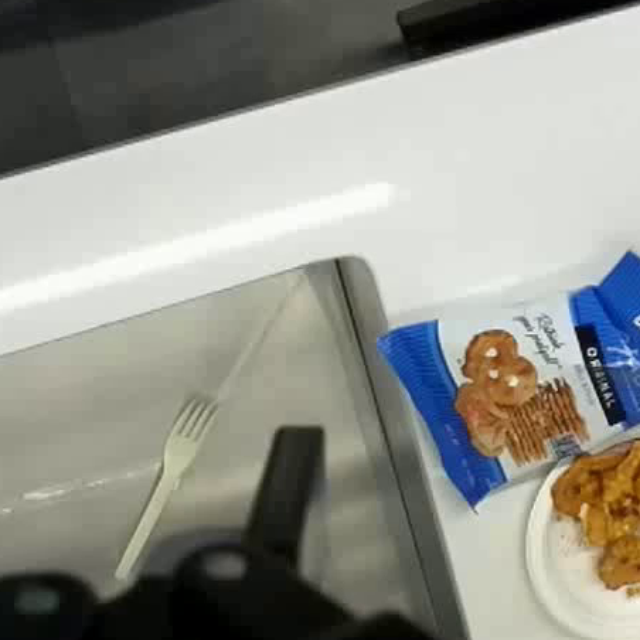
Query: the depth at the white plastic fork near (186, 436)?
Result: 767 millimeters, roughly.
